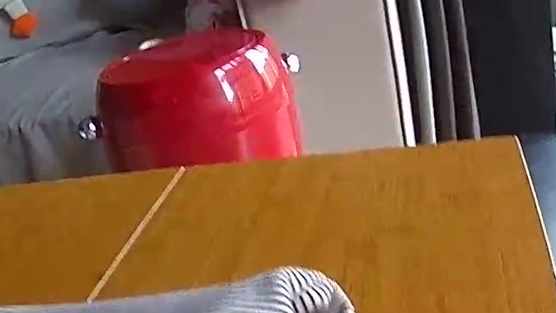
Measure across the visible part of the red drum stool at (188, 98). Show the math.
Physical size ≈ 25.0 cm
Edge pixels: (97, 106), (292, 89)
Size in the image = sqrt((292 - 97)^2 + (106 - 89)^2) = 196 px
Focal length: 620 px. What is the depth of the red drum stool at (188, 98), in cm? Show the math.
Distance = focal length * physical size / size in the image = 620 * 25.0 / 196 = 79.1 cm
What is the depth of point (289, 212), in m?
0.42
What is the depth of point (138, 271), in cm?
39.5
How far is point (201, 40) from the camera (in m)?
0.85
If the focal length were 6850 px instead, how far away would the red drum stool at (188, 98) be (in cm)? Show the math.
Distance = focal length * physical size / size in the image = 6850 * 25.0 / 196 = 873.7 cm
